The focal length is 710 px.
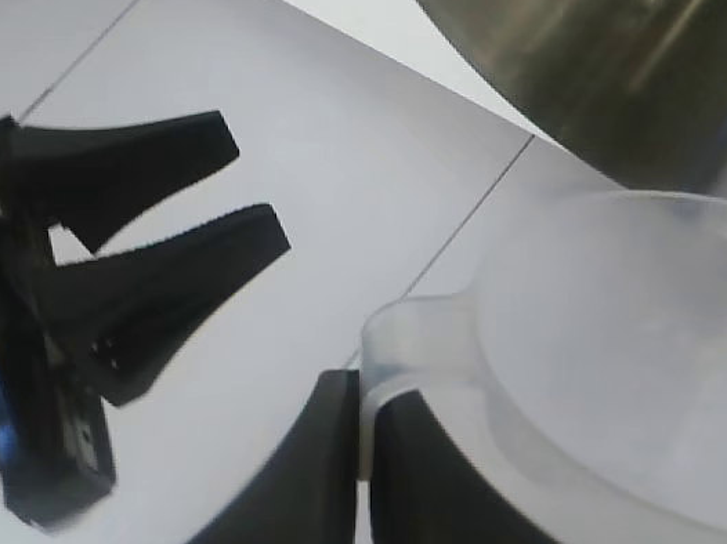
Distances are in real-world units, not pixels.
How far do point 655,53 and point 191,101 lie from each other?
0.468m

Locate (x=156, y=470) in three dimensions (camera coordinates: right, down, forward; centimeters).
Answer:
(-14.2, 13.6, 49.9)

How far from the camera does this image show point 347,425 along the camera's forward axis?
10.0 cm

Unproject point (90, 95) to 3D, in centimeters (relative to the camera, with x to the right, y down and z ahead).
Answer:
(-24.6, -15.9, 64.5)

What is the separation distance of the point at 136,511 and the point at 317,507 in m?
0.461

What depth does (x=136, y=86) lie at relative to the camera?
637mm

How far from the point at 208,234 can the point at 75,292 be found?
0.041m

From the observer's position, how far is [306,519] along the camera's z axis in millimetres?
76

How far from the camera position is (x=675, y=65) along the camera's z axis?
221 mm

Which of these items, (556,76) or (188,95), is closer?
(556,76)

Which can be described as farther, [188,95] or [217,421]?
[188,95]

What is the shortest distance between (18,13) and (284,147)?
0.343 m

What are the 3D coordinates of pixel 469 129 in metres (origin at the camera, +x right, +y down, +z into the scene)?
(0.080, -0.108, 0.537)

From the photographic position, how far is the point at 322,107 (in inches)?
22.87

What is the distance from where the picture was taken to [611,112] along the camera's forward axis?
0.730ft

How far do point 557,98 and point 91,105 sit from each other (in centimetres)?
52.4

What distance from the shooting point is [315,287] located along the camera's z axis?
20.43 inches

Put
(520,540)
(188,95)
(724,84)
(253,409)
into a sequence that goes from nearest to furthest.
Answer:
(520,540)
(724,84)
(253,409)
(188,95)

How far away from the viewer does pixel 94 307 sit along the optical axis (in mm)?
208

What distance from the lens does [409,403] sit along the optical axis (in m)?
0.105

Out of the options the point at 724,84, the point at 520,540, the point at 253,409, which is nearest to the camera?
the point at 520,540

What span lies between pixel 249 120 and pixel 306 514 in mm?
545

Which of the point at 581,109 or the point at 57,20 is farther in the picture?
the point at 57,20
